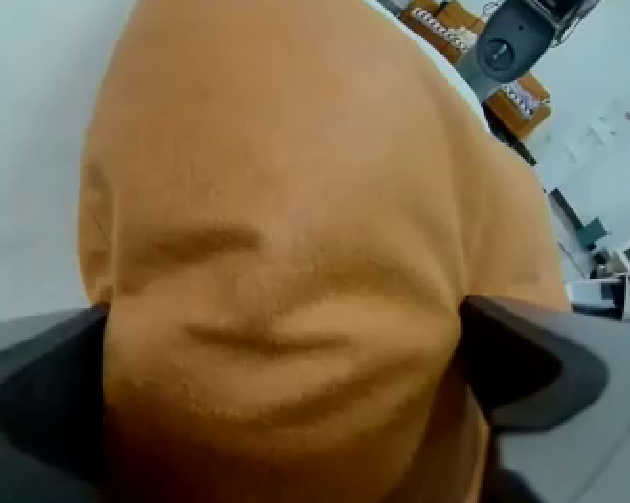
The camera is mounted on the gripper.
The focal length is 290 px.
In this picture, how far from the camera is the spot at pixel (552, 161)? In feet, please. Leave out the unit. -> 7.7
For this image, determine the depth of the spot at pixel (445, 43). In feet, please. Leave out the unit. -> 7.1
How far would I have to move to get from the spot at pixel (431, 39) to the spot at pixel (552, 161) in a straight line? In feet, please. Leave out the unit. -> 5.6
distance camera the spot at pixel (431, 39)
In feet, please. Leave out the unit. -> 7.2
From this vantage point, how far off is the spot at pixel (410, 4)? In feet, please. Leave out the unit. -> 6.8
Estimate the true distance between the spot at pixel (445, 43) and the spot at pixel (410, 4). In feet, please. Leave out the unit. -> 1.7
